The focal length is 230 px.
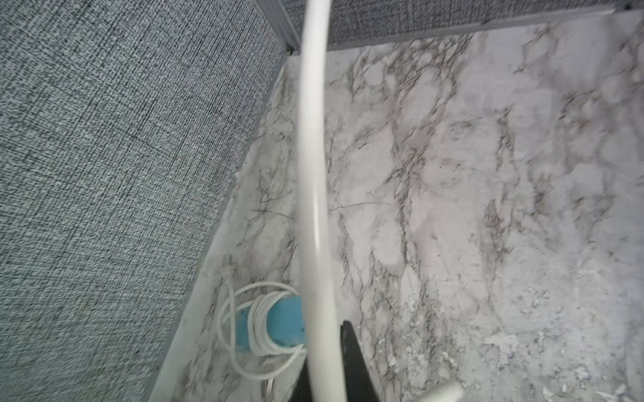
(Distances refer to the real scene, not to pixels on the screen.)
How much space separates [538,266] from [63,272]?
0.64m

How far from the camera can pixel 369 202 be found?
1.211 ft

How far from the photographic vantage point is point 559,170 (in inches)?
11.47

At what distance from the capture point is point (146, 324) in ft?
1.40

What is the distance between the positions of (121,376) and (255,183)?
15.94 inches

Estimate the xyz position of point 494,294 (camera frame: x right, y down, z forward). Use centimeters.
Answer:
(20.2, 10.2, 27.5)

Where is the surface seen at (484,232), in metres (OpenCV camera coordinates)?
(0.206, 0.034, 0.300)

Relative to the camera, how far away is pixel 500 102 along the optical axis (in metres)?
0.35

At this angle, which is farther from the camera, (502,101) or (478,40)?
(478,40)

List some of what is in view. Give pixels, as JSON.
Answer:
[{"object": "thin white wire", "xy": [258, 324]}]

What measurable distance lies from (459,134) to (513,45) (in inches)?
6.73

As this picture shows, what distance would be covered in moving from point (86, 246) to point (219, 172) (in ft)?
0.79

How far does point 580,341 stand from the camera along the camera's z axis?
0.24m

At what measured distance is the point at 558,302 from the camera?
25.3 centimetres

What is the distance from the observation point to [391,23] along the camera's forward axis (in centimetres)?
50.1

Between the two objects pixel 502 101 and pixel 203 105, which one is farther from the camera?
pixel 203 105

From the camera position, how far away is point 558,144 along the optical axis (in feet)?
0.99

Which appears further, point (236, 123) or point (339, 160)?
point (236, 123)
